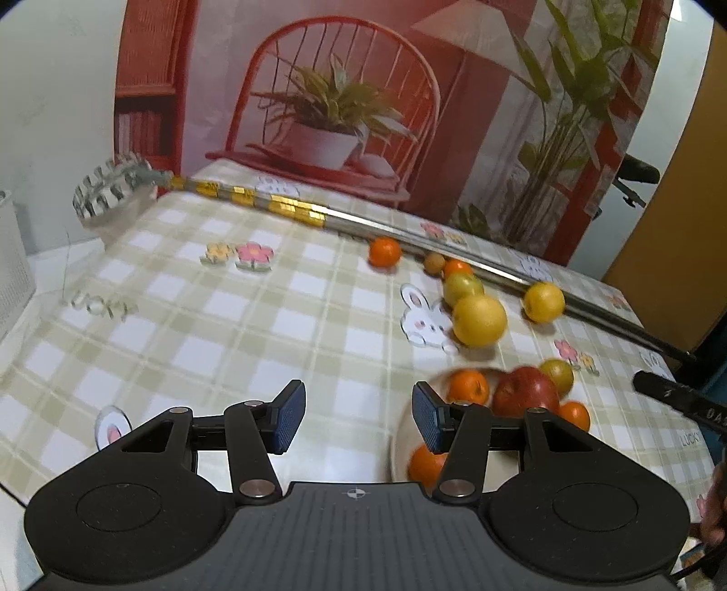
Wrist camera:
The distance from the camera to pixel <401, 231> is 44.3 cm.
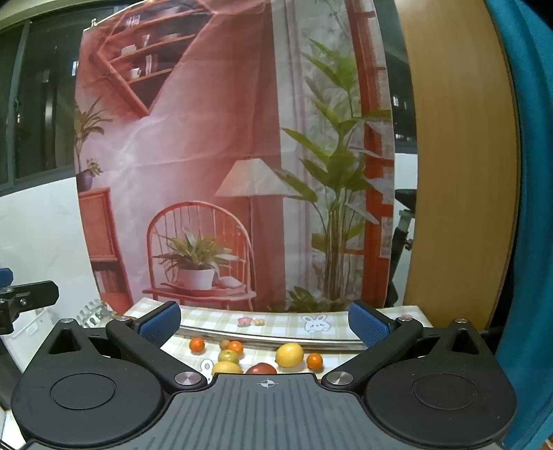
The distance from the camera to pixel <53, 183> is 108.9 cm.
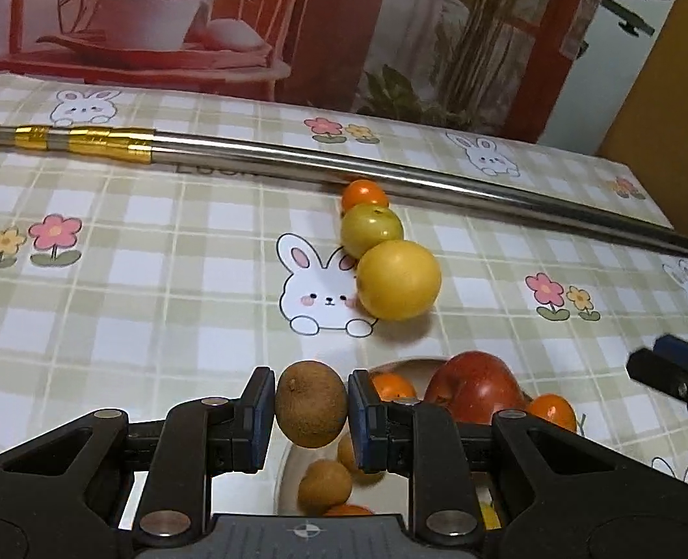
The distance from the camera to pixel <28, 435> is 21.6 cm.
